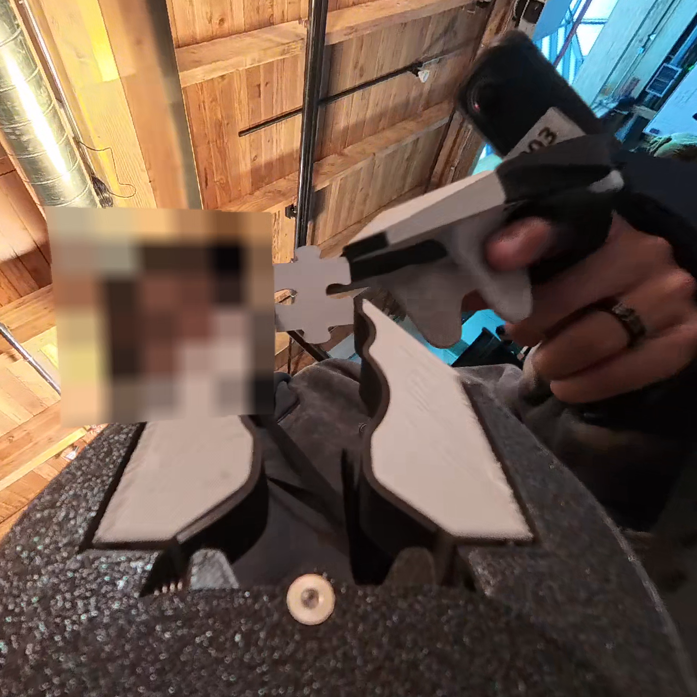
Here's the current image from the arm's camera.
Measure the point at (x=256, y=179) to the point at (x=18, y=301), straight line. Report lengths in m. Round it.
2.13 meters.
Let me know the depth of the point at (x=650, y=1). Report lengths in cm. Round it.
515 centimeters.
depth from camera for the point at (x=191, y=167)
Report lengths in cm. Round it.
210 centimeters.
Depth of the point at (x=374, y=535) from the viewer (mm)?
77 millimeters.
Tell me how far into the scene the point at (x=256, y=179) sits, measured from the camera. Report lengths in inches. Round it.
141 inches.
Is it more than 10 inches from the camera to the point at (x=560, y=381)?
No.
